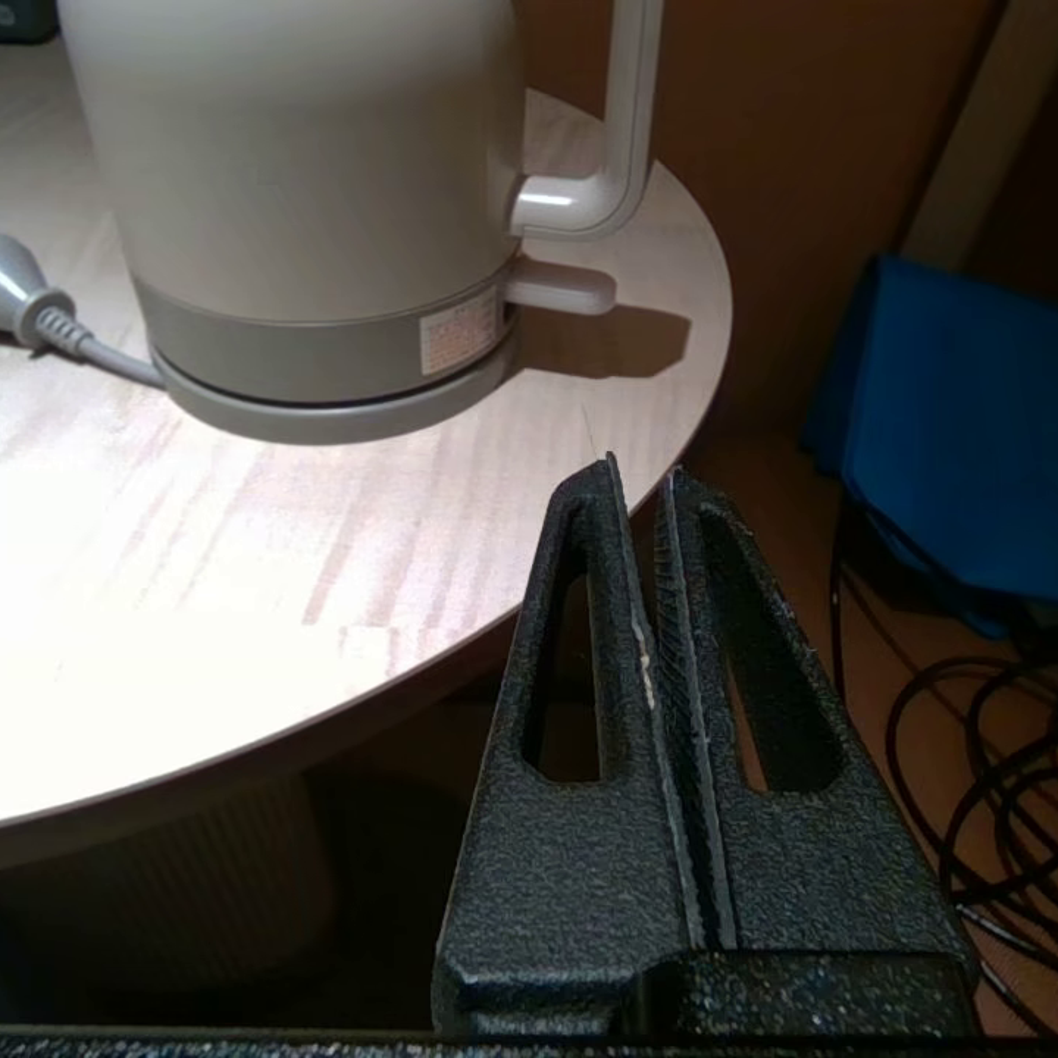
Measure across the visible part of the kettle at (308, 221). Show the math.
Real size ≈ 16.1 cm
Edge pixels: (118, 221), (626, 221)
Apparent size = 626 − 118 = 508 px
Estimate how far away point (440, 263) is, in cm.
29.9
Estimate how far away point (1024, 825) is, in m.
0.566
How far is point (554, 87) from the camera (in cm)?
68.5
